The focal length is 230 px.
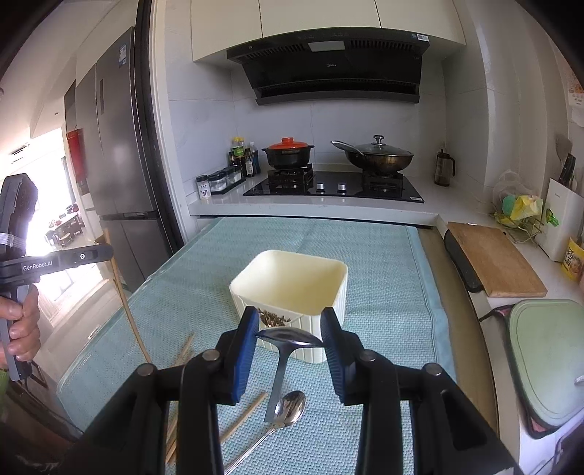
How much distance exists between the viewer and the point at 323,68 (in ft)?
2.62

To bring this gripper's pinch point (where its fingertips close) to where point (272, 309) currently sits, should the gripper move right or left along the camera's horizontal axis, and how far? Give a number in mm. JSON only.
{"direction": "left", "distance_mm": 23}

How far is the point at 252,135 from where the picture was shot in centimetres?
123.9

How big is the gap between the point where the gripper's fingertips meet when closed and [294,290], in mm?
290

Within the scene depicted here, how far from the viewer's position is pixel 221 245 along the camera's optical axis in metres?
0.70

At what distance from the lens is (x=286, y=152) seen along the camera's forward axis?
928 mm

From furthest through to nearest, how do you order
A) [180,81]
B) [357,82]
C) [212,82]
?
[212,82] > [357,82] > [180,81]

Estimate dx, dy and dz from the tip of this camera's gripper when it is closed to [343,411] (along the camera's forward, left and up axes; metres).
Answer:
(0.128, -0.078, -0.192)

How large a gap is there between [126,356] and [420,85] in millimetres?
1605

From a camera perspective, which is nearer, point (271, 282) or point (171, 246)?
point (271, 282)

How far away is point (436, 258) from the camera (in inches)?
20.97

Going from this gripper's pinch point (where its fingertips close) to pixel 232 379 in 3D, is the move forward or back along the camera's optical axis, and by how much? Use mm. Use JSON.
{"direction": "back", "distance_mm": 64}

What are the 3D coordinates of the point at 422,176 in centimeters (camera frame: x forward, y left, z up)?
(107.1, -77.1, 43.7)

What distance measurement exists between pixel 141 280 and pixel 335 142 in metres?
1.53

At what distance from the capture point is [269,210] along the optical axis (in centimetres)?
83.3

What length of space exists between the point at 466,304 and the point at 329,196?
0.62 metres

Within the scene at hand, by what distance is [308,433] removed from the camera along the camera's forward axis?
0.766ft

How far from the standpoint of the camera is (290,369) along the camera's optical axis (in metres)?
0.33

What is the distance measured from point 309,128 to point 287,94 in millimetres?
245

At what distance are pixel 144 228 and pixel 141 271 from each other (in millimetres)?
439

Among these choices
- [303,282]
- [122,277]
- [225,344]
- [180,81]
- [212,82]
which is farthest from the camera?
[122,277]

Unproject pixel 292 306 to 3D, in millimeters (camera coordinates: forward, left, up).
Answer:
(431, -8, -106)

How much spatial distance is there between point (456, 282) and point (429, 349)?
234 mm

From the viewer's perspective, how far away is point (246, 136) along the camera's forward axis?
124.7 centimetres

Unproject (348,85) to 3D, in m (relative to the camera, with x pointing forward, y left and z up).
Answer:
(0.859, -0.300, 0.833)

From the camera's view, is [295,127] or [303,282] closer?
[303,282]

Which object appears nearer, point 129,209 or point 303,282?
point 303,282
